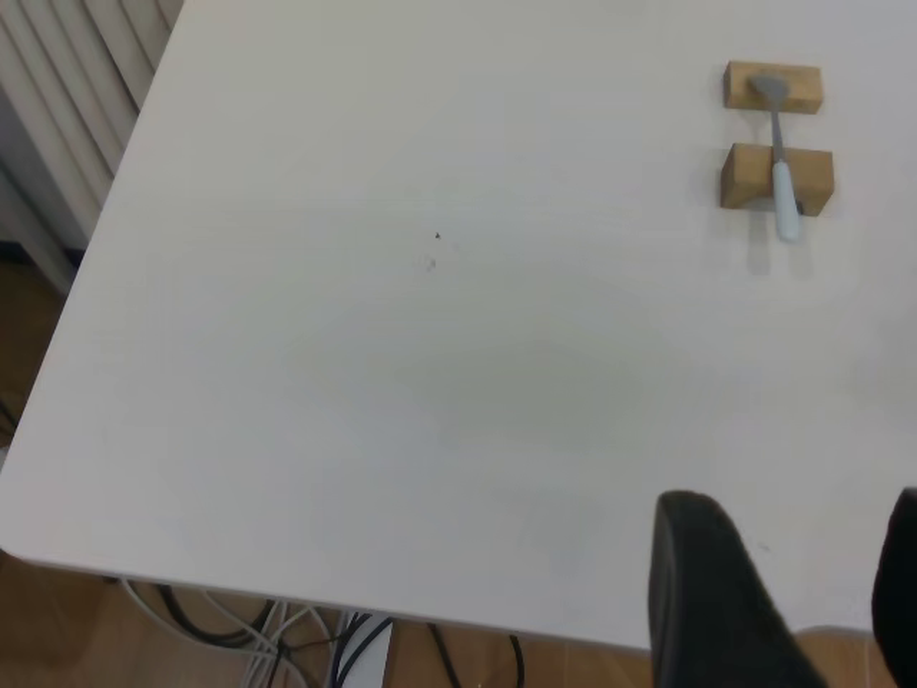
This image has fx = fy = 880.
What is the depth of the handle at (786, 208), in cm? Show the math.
True span: about 5.0 cm
Opposite edges: (782, 160), (789, 240)
Apparent span = sqrt((789 - 782)^2 + (240 - 160)^2) = 80 px
Distance from the camera = focal length * true span / apparent span = 880 * 5.0 / 80 = 55.0 cm
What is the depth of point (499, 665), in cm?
127.7
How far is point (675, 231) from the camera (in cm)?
55.7
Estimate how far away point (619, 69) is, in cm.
61.7
